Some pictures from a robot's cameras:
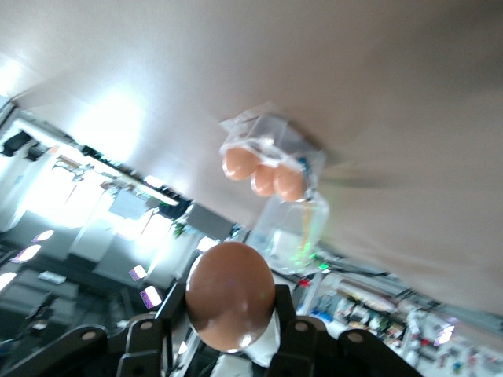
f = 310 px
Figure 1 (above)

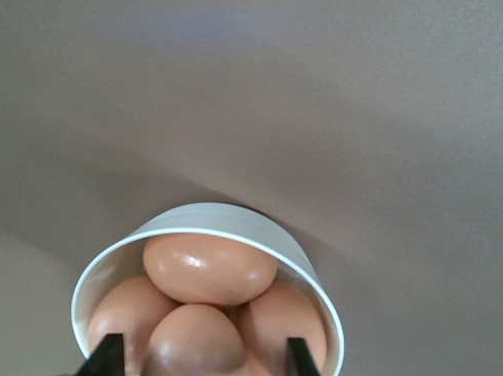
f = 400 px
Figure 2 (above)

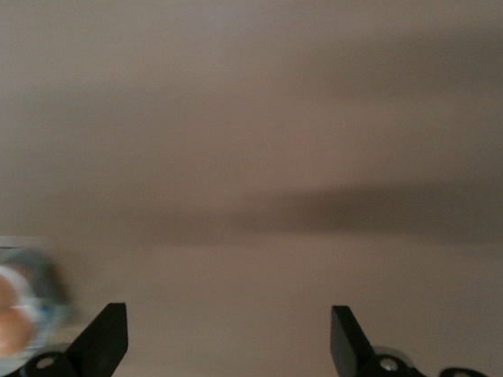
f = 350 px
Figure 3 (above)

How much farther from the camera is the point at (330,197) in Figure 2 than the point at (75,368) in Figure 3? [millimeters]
66 mm
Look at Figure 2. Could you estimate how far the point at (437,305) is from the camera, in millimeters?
around 198 mm
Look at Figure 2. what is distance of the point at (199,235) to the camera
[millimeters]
around 152 mm
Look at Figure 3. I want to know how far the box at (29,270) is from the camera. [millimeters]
around 322 mm
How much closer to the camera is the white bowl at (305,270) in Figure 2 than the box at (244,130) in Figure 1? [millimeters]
175 mm
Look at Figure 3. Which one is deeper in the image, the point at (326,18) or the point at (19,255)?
the point at (19,255)
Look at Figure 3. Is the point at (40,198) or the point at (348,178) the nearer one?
the point at (348,178)
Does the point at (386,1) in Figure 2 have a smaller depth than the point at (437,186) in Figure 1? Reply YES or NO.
YES
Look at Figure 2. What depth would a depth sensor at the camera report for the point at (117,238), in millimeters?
around 199 mm
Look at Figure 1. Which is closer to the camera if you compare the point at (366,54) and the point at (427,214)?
the point at (366,54)
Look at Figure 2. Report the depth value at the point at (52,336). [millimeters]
around 235 mm
